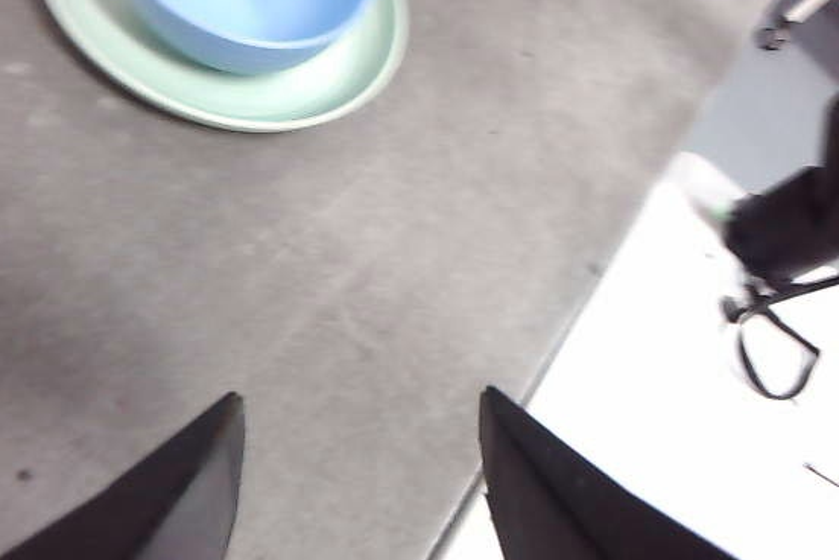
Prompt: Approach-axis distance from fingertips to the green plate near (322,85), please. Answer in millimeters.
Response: 299 millimeters

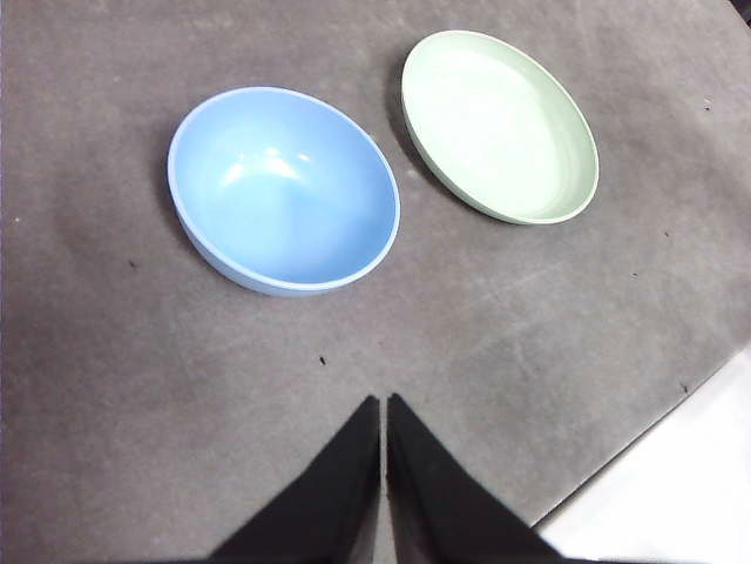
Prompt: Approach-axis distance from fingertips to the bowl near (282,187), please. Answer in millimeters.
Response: 255 millimeters

